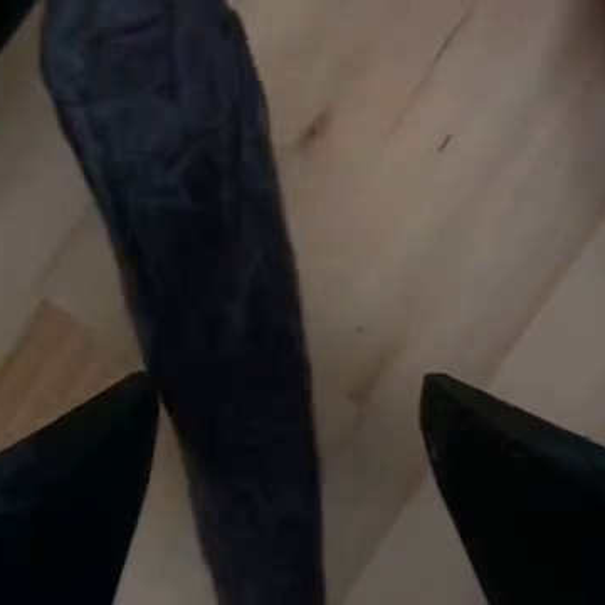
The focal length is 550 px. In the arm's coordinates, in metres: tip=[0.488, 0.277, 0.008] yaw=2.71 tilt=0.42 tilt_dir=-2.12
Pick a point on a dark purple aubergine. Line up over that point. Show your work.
Dark purple aubergine: at (197, 252)
Going straight down, the gripper lands at: (299, 403)
Error right in the image ≈ -0.020 m
Error up in the image ≈ 0.028 m
Image right, in the arm's axes = (cos(yaw), sin(yaw)) = (cos(2.71), sin(2.71)) = (-0.908, 0.418)
Image up, in the arm's axes = (-sin(yaw), cos(yaw)) = (-0.418, -0.908)
Move = error right × image right + error up × image up = -0.020 × (-0.908, 0.418) + 0.028 × (-0.418, -0.908) = (0.006, -0.034) m
Goal = tip + move = (0.488, 0.277) + (0.006, -0.034) = (0.494, 0.243) m
Length of the move = √(0.006² + (-0.034)²) = 0.035 m
Lined up already (within 0.02 m)? 0.035 ≥ 0.02, so no
